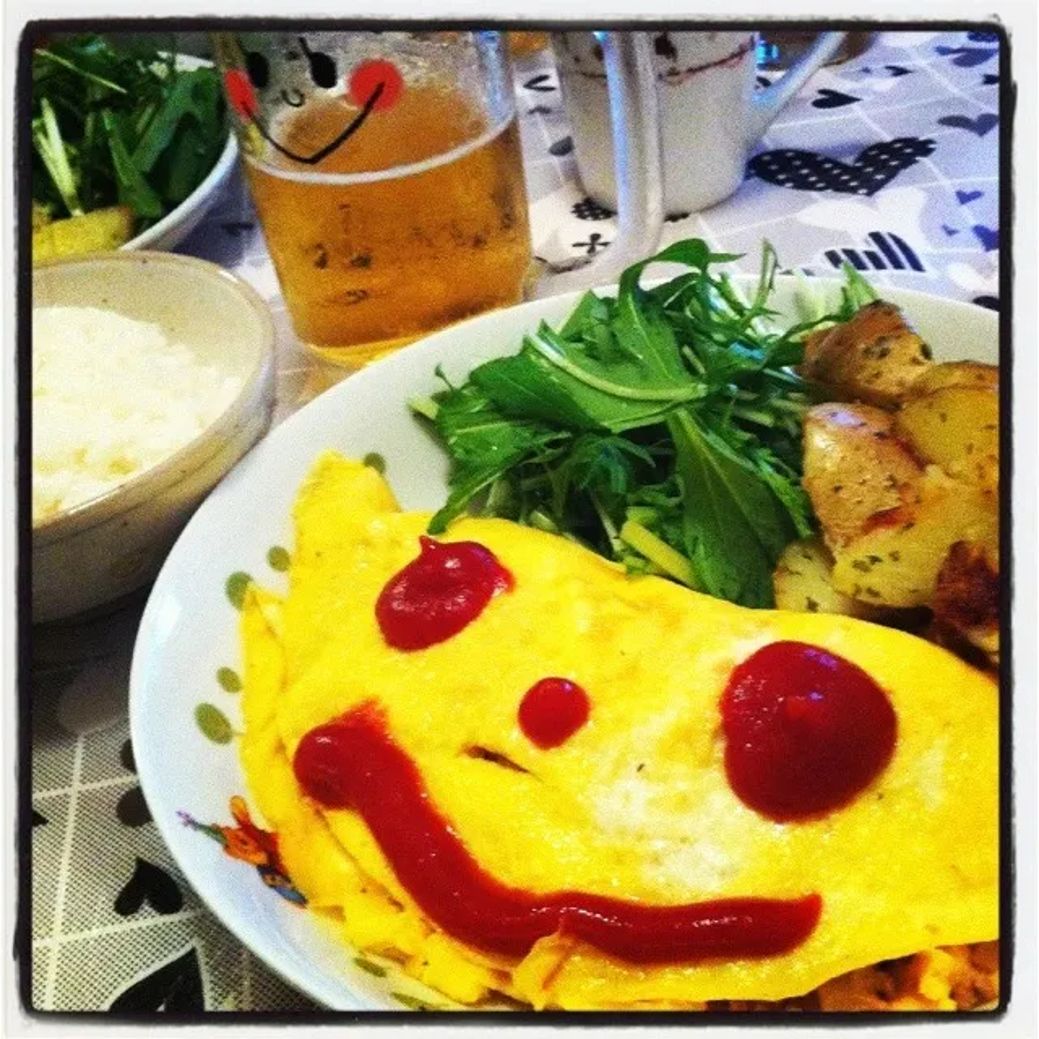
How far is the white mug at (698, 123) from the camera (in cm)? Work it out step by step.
Edge pixels: (551, 42), (843, 42)
Real size ≈ 10.2 cm
Size in pixels = 843 − 551 = 292 px
Focal length ≈ 1470 px
Depth = focal length × real size ÷ size in pixels = 1470 × 10.2 ÷ 292 = 51.3 cm
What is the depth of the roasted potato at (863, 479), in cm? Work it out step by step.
Edge pixels: (834, 403), (834, 556)
Real size ≈ 3.5 cm
Size in pixels = 556 − 403 = 153 px
Depth = focal length × real size ÷ size in pixels = 1470 × 3.5 ÷ 153 = 33.6 cm
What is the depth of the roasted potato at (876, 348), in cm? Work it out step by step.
Edge pixels: (809, 381), (899, 309)
Real size ≈ 2.8 cm
Size in pixels = √((899 − 809)² + (381 − 309)²) = 115 px
Depth = focal length × real size ÷ size in pixels = 1470 × 2.8 ÷ 115 = 35.8 cm
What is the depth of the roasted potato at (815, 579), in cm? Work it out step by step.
Edge pixels: (776, 607), (869, 607)
Real size ≈ 2.2 cm
Size in pixels = 869 − 776 = 93 px
Depth = focal length × real size ÷ size in pixels = 1470 × 2.2 ÷ 93 = 34.8 cm
